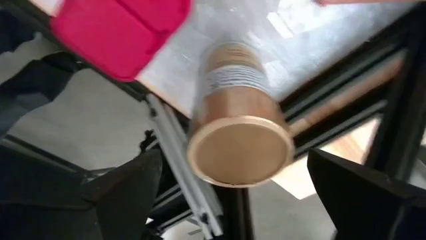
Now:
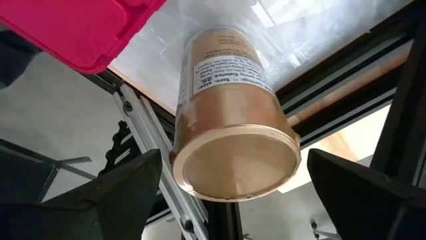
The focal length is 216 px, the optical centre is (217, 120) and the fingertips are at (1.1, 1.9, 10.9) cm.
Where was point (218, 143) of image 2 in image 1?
[223, 130]
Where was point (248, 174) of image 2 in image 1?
[250, 160]
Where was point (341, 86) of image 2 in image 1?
[346, 90]
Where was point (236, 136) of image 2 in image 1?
[236, 125]
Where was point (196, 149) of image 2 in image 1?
[204, 136]
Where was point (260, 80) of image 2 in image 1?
[259, 83]
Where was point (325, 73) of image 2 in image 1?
[328, 79]
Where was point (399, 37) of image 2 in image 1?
[395, 44]
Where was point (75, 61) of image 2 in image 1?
[116, 72]
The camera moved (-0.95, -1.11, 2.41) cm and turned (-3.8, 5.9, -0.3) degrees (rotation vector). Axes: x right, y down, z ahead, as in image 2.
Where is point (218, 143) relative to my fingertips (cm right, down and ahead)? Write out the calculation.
Same point in image 1: (223, 130)
Lens distortion: small
With the camera's turn undone = (223, 130) rotated by (3.8, -5.9, 0.3) degrees = (201, 116)
Disparity in y = 116 − 143 = -27 px
Pixels from centre = 116 − 120 = -4 px
Depth = (focal length × move down − pixels from centre × move ahead) ÷ disparity = (216 × (-1.11) − (-4) × 2.41) ÷ (-27) = (-239.76 − (-9.64)) ÷ (-27) = -230.12 ÷ (-27) = 8.5 cm
Right of the camera = (x − centre x) × depth ÷ focal length = (218 − 217) × 8.5 ÷ 216 = 0.0 cm
Down from the camera = (y − centre y) × depth ÷ focal length = (143 − 120) × 8.5 ÷ 216 = 0.9 cm
Offset = (right, down, depth) − fingertips = (0.0, 0.9, 8.5) − (1.1, 1.9, 10.9) = (-1.1, -1.0, -2.4) cm
Between the fingers? maybe
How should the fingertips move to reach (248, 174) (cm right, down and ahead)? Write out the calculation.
Same point in image 1: (250, 160)
Lens distortion: small
With the camera's turn undone = (250, 160) rotated by (3.8, -5.9, 0.3) degrees = (227, 145)
Disparity in y = 145 − 174 = -29 px
Pixels from centre = 145 − 120 = 25 px
Depth = (focal length × move down − pixels from centre × move ahead) ÷ disparity = (216 × (-1.11) − 25 × 2.41) ÷ (-29) = (-239.76 − 60.25) ÷ (-29) = -300.01 ÷ (-29) = 10.3 cm
Right of the camera = (x − centre x) × depth ÷ focal length = (248 − 217) × 10.3 ÷ 216 = 1.5 cm
Down from the camera = (y − centre y) × depth ÷ focal length = (174 − 120) × 10.3 ÷ 216 = 2.6 cm
Offset = (right, down, depth) − fingertips = (1.5, 2.6, 10.3) − (1.1, 1.9, 10.9) = (0.4, 0.7, -0.6) cm
Between the fingers? yes
